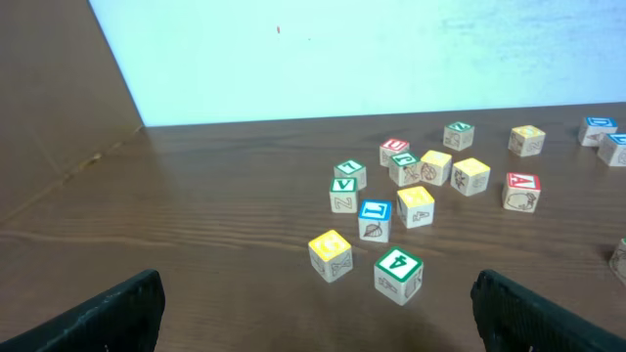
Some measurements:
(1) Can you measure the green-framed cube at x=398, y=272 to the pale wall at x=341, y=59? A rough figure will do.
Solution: 42 cm
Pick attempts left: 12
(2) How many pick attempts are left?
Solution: There are 12 pick attempts left.
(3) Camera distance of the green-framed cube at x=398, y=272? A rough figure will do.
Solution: 26 cm
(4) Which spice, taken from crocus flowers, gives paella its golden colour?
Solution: Saffron
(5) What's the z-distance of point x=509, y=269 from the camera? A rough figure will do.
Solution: 28 cm
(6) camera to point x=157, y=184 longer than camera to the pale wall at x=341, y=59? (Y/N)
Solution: N
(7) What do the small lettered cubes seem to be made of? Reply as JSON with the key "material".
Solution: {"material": "wood"}
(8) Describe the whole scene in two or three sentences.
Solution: A number of small toy blocks with coloured frames in green, yellow, blue and red are scattered across a dark brown surface, mostly towards the right. A pale wall rises behind them, and a brown panel stands on the left. Two dark gripper fingers reach in from the bottom of the view.
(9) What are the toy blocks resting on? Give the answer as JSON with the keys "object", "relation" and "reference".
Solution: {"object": "toy blocks", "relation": "on", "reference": "dark brown surface"}
